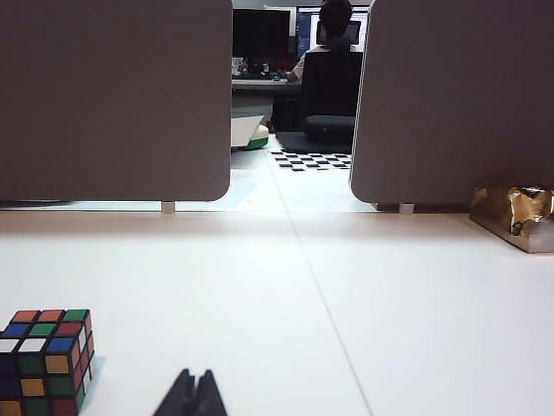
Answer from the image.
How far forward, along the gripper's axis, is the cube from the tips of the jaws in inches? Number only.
6.0
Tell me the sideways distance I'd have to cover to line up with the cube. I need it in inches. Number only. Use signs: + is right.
-5.2
